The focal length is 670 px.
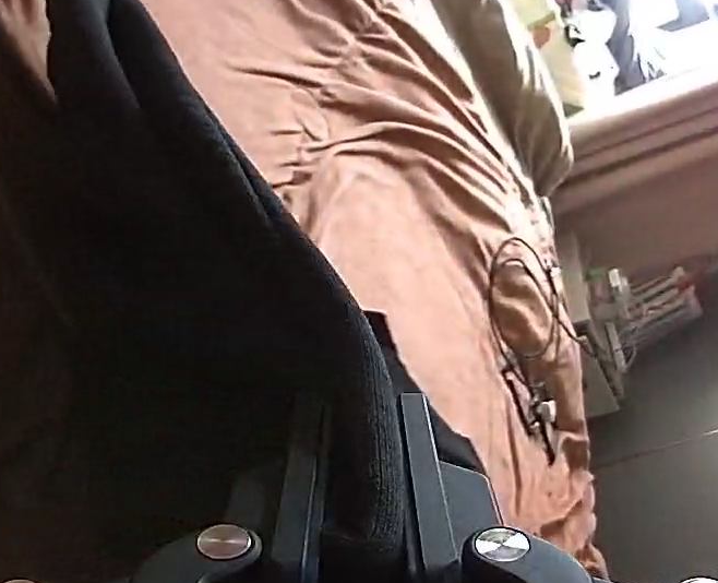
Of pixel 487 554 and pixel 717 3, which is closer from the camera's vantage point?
pixel 487 554

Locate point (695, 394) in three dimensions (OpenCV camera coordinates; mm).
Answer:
(1022, 330, 1855)

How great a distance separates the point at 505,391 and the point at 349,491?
0.754m

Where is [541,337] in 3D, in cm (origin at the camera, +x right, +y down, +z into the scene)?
(26.3, 6.9, 94.7)

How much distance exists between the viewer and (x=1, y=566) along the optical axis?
0.636ft

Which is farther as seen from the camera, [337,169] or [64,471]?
[337,169]

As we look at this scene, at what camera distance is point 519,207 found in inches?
43.18

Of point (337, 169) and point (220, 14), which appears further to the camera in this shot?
point (337, 169)

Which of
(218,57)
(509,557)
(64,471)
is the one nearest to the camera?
(509,557)

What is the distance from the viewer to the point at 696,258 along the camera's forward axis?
1.966m

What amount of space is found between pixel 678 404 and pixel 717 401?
0.410 ft

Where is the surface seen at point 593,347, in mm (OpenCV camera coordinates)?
(643, 162, 1775)

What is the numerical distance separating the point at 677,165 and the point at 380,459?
1889 millimetres

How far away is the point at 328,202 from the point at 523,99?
80.6cm

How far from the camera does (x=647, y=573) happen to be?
1607mm

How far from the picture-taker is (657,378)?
1959 millimetres

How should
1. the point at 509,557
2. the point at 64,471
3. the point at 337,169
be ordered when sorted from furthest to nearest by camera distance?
the point at 337,169
the point at 64,471
the point at 509,557

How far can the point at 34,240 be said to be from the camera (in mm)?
250

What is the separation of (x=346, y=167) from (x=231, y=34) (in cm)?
16.5

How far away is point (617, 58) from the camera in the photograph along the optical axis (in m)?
1.854

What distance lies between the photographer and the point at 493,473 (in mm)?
699

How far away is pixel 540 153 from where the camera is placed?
4.296 ft

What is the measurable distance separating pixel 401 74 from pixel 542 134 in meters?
0.622
